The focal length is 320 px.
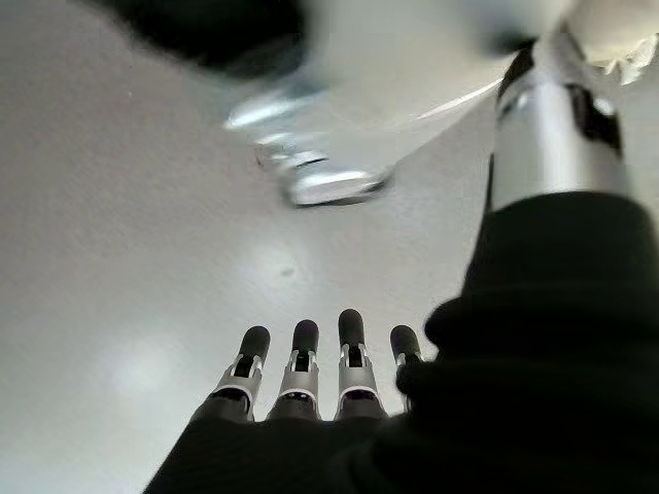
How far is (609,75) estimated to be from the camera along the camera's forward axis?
0.50 m

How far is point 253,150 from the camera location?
0.56 m

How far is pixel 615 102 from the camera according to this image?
19.92 inches

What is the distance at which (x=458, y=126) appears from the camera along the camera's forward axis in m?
0.53

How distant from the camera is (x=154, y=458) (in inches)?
24.97

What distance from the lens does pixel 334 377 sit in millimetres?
589

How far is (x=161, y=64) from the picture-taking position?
55.7cm

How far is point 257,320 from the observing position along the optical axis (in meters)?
0.59
